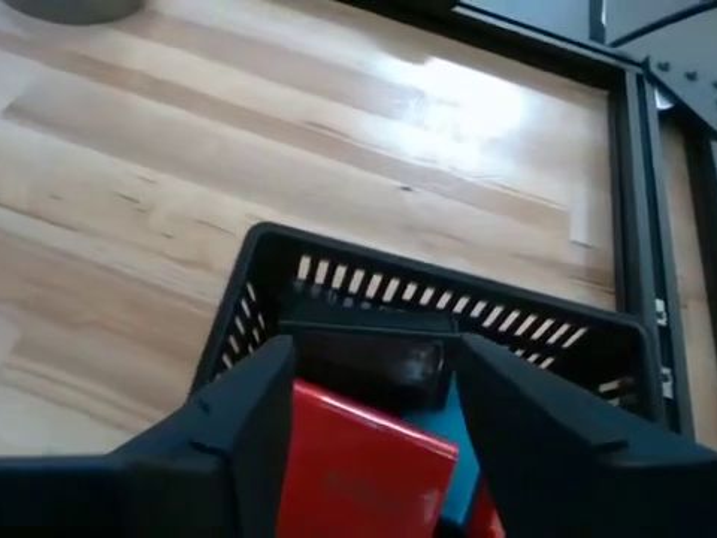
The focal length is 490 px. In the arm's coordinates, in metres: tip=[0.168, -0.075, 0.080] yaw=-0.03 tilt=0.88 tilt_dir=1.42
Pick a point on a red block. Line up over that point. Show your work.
Red block: pixel (369, 468)
Going straight down, the gripper lands at: (353, 399)
Gap right in the picture ≈ 0.006 m
Gap up in the picture ≈ -0.019 m
Picture right, in the arm's axes = (cos(yaw), sin(yaw)) = (cos(-0.03), sin(-0.03)) = (1.000, -0.030)
Picture up, in the arm's axes = (-sin(yaw), cos(yaw)) = (0.030, 1.000)
Move = gap right * picture right + gap up * picture up = 0.006 * (1.000, -0.030) + (-0.019) * (0.030, 1.000) = (0.005, -0.019) m
Target = tip + move = (0.168, -0.075) + (0.005, -0.019) = (0.173, -0.094) m
Distance to move = sqrt(0.005^2 + (-0.019)^2) = 0.01965 m
Lined up before the move (within 0.02 m)? 0.01965 < 0.02, so yes
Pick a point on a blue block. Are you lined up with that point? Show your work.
Blue block: pixel (442, 423)
Going straight down, the gripper lands at: (353, 399)
Gap right in the picture ≈ 0.036 m
Gap up in the picture ≈ -0.002 m
Picture right, in the arm's axes = (cos(yaw), sin(yaw)) = (cos(-0.03), sin(-0.03)) = (1.000, -0.030)
Picture up, in the arm's axes = (-sin(yaw), cos(yaw)) = (0.030, 1.000)
Move = gap right * picture right + gap up * picture up = 0.036 * (1.000, -0.030) + (-0.002) * (0.030, 1.000) = (0.036, -0.003) m
Target = tip + move = (0.168, -0.075) + (0.036, -0.003) = (0.204, -0.078) m
Distance to move = sqrt(0.036^2 + (-0.003)^2) = 0.036 m
Lined up (within 0.02 m)? 0.036 >= 0.02, so no
